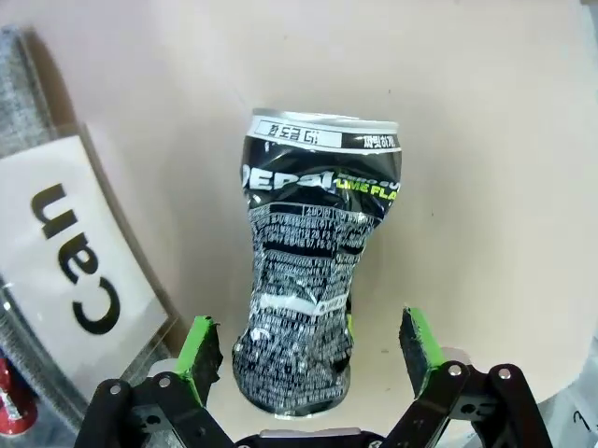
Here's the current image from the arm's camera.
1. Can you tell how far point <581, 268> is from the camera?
Approximately 170 mm
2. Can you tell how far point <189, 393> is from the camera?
Approximately 88 mm
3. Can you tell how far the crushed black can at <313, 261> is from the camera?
Approximately 121 mm
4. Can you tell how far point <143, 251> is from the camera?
Approximately 170 mm
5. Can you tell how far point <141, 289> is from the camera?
Approximately 160 mm
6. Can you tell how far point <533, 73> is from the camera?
Approximately 134 mm
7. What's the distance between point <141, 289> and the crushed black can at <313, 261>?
Approximately 96 mm
